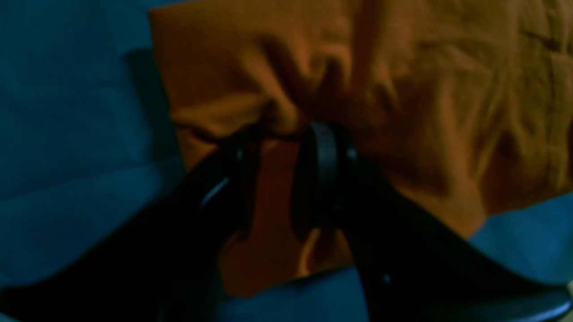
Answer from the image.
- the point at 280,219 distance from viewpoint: 12 cm.
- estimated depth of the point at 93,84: 11 cm.
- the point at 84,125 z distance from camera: 11 cm.
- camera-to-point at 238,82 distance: 10 cm.
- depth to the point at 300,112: 12 cm.
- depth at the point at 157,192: 12 cm.
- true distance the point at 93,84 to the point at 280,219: 10 cm.
